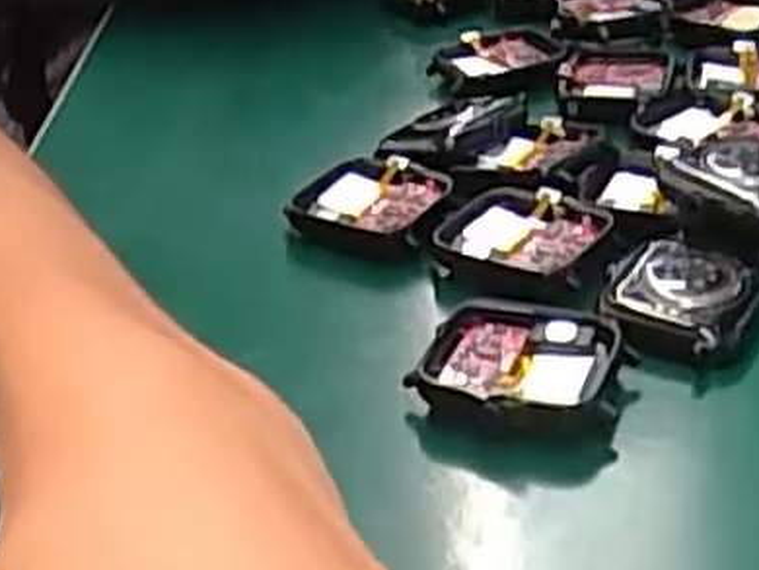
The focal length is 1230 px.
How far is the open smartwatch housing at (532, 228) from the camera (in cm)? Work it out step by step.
Endpoints: (437, 227), (610, 235)
True size ≈ 4.7 cm
Apparent size = sqrt((610 - 437)^2 + (235 - 227)^2) = 173 px
Distance from the camera = focal length * true size / apparent size = 1230 * 4.7 / 173 = 33.4 cm
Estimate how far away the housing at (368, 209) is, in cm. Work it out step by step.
Endpoints: (283, 209), (449, 209)
True size ≈ 4.9 cm
Apparent size = 449 - 283 = 166 px
Distance from the camera = focal length * true size / apparent size = 1230 * 4.9 / 166 = 36.3 cm
